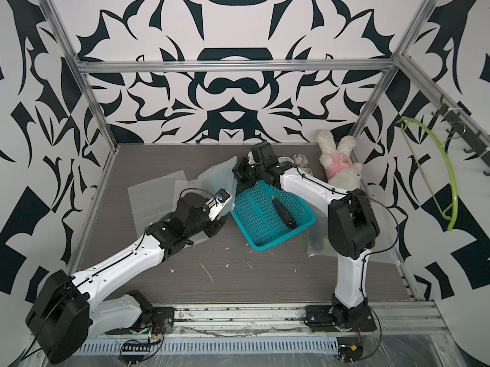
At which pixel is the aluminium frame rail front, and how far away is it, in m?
(422, 322), 0.764 m
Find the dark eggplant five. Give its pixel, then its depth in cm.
(288, 218), 93.1 cm
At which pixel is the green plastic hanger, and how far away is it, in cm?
(451, 213), 67.9 cm
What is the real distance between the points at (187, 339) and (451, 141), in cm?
96.2
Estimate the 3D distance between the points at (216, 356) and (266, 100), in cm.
93.4
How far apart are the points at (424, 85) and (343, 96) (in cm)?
31.5
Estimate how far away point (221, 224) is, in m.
0.707
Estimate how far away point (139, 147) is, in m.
1.223
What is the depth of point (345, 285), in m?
0.620
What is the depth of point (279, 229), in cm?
94.2
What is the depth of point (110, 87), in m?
1.014
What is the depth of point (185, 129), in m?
1.189
